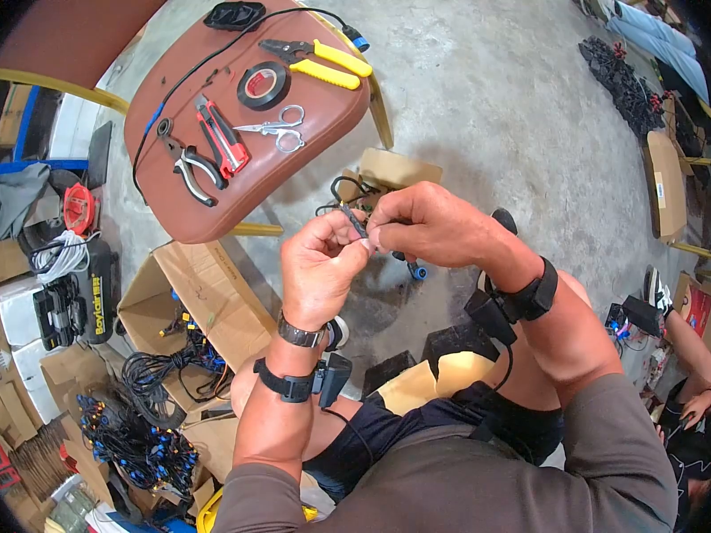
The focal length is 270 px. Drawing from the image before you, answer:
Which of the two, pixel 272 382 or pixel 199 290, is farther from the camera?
pixel 199 290

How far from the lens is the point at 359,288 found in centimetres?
79.0

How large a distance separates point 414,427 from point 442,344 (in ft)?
1.051

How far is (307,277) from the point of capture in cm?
24.9

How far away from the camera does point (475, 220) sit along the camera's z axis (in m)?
0.223

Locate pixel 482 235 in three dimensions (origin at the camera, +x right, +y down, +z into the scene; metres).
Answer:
(0.111, -0.028, 0.221)

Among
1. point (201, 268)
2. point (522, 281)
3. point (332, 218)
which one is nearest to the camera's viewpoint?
point (522, 281)

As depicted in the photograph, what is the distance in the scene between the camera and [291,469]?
271 millimetres

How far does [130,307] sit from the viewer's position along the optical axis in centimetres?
65.1

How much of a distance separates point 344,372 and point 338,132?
0.297 metres

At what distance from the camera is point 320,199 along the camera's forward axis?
757 mm

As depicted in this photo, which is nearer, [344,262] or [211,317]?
[344,262]

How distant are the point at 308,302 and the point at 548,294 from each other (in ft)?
0.759

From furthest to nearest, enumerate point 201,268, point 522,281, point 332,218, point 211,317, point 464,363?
1. point 201,268
2. point 211,317
3. point 464,363
4. point 332,218
5. point 522,281

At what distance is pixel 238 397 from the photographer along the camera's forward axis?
346 millimetres

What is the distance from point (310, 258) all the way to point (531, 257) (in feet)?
0.691

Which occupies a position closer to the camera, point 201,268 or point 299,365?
point 299,365

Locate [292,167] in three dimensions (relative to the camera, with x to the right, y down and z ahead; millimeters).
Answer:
(-80, -126, 326)

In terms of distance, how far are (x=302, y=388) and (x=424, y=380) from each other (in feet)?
1.144

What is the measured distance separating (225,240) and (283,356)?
2.314 ft

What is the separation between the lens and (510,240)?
0.221 metres

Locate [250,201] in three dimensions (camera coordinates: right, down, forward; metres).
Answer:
(-0.141, -0.088, 0.342)

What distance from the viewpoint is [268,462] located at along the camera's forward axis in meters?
0.263
